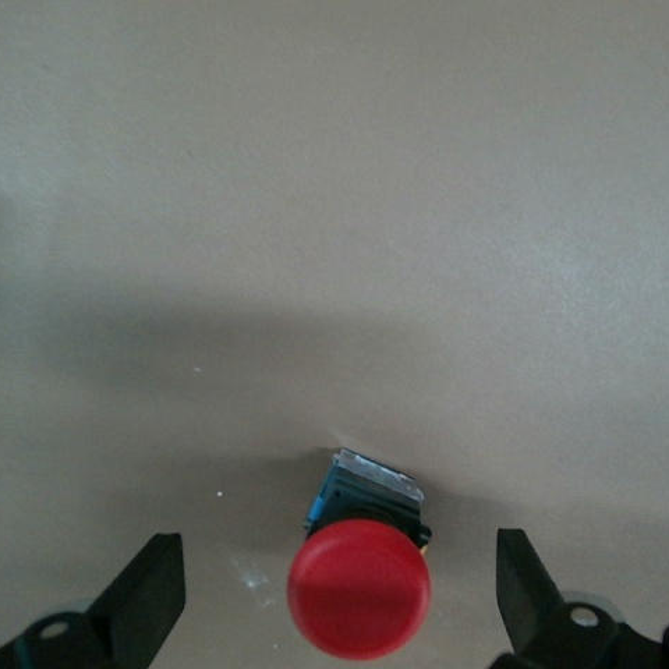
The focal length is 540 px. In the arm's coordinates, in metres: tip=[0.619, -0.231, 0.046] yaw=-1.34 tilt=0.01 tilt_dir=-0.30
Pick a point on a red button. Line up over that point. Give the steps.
Red button: pixel (358, 579)
Going straight down, the gripper lands at: (342, 544)
Error right in the picture ≈ 0.005 m
Error up in the picture ≈ -0.005 m
Picture right, in the arm's axes = (cos(yaw), sin(yaw)) = (cos(-1.34), sin(-1.34)) = (0.229, -0.973)
Picture up, in the arm's axes = (-sin(yaw), cos(yaw)) = (0.973, 0.229)
Move = error right * picture right + error up * picture up = 0.005 * (0.229, -0.973) + (-0.005) * (0.973, 0.229) = (-0.004, -0.006) m
Target = tip + move = (0.619, -0.231) + (-0.004, -0.006) = (0.615, -0.237) m
Length of the move = sqrt((-0.004)^2 + (-0.006)^2) = 0.007 m
Lined up before moving (within 0.02 m)? 0.007 < 0.02, so yes
